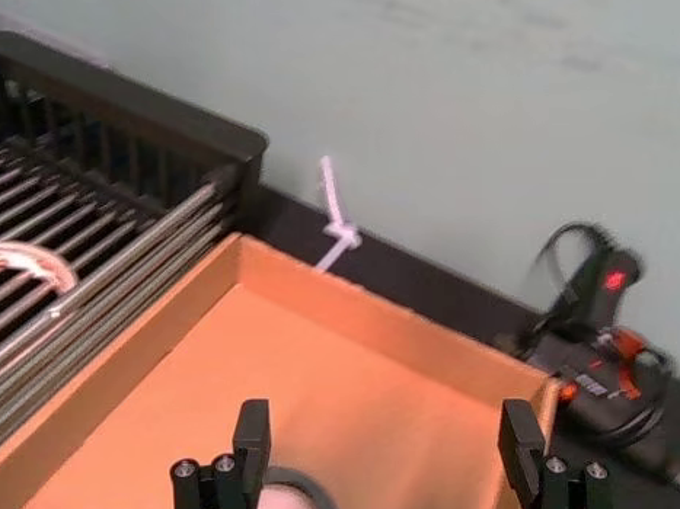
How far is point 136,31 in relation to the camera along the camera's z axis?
0.44m

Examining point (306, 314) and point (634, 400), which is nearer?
point (634, 400)

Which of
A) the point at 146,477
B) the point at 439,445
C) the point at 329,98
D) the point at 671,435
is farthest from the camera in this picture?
the point at 329,98

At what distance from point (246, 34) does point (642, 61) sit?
25.2cm

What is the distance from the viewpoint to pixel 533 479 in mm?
153

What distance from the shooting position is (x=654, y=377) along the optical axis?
0.32 metres

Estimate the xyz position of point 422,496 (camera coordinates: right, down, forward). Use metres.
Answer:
(0.041, 0.118, 0.278)

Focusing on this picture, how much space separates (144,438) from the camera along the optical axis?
0.915 feet

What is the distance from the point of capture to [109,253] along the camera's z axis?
0.36 metres

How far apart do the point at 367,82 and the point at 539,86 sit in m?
0.11

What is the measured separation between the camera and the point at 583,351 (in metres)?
0.31

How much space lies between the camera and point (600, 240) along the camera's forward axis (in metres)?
0.35

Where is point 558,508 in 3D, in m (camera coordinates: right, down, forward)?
(0.056, 0.065, 0.144)

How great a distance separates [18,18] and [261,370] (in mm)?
399

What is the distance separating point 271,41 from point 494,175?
175 millimetres

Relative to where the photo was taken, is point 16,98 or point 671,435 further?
point 16,98

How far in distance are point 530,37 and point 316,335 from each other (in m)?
0.21

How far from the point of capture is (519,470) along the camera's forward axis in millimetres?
159

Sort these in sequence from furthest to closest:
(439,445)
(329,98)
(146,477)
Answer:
(329,98), (439,445), (146,477)

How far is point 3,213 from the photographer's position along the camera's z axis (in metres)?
0.38

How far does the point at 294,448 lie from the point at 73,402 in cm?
10.4

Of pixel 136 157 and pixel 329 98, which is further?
pixel 329 98

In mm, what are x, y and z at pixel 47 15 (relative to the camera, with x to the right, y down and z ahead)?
(-244, -200, 483)
